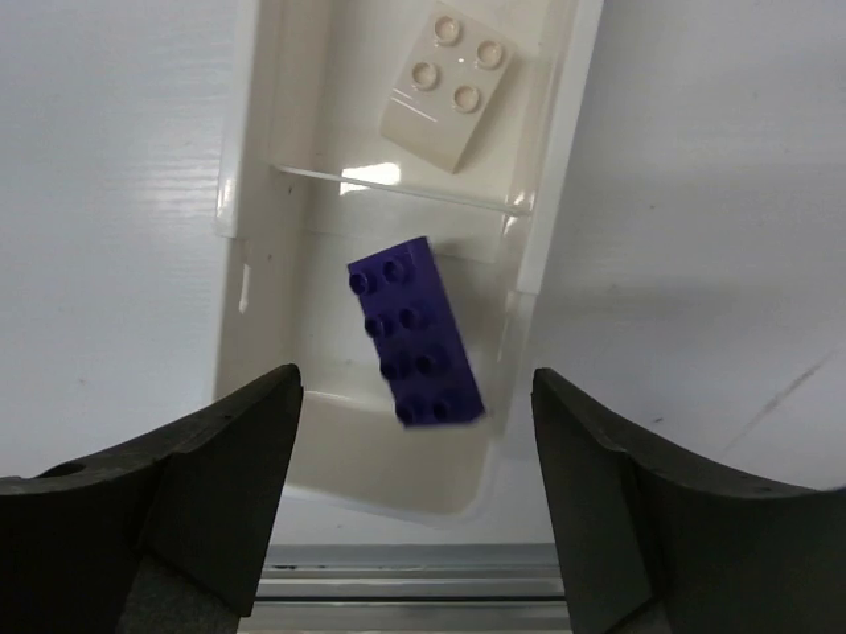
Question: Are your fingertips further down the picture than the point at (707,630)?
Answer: no

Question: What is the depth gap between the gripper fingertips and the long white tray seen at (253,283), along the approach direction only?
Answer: 4.1 centimeters

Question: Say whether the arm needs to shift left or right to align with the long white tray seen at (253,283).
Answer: left

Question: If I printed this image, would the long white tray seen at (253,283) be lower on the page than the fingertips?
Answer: no

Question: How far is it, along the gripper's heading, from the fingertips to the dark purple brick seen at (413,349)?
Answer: 1.7 centimeters

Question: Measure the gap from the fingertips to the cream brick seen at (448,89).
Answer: 10.7 centimeters

